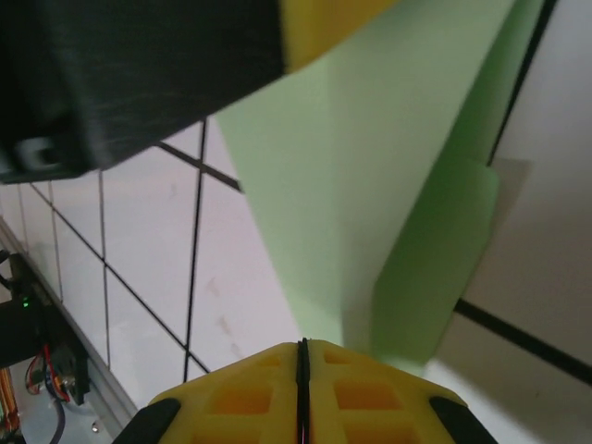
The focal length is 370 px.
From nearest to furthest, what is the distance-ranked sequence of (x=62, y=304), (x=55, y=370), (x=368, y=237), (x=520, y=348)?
(x=520, y=348) < (x=368, y=237) < (x=62, y=304) < (x=55, y=370)

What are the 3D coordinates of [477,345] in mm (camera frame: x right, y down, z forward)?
(44, 29, 88)

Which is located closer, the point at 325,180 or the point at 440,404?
the point at 440,404

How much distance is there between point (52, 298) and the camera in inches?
14.31

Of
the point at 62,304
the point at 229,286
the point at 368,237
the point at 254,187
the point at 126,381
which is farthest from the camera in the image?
the point at 62,304

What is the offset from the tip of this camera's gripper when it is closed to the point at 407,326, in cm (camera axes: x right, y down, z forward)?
(2.8, -0.7, 0.7)

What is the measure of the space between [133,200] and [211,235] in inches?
2.72

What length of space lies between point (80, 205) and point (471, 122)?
258mm

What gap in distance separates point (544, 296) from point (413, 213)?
0.033 metres

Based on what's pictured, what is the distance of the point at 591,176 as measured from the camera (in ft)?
0.220

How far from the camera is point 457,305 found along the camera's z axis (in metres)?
0.089

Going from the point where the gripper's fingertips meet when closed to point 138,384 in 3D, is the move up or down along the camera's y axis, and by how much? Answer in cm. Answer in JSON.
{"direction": "down", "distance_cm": 7.4}

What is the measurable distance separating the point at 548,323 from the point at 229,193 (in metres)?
0.105

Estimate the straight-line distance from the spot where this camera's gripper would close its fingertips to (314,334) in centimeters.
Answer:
3.1

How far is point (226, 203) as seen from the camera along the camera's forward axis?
0.142m

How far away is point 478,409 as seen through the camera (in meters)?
0.091

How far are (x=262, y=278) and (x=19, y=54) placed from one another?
97 mm

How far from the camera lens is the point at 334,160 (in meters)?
0.104

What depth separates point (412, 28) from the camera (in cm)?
8.2

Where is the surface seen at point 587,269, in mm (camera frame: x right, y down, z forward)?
(57, 8, 70)

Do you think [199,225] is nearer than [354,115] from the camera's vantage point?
No

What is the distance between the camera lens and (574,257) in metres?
0.071

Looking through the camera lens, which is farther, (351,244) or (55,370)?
(55,370)

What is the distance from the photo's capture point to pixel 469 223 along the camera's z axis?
3.28 inches

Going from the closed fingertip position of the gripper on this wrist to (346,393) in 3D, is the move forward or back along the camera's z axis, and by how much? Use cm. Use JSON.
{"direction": "back", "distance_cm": 2.2}

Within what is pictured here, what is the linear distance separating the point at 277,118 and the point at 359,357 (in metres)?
0.075

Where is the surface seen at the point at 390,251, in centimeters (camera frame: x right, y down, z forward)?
(2.6, 0.7, 9.9)
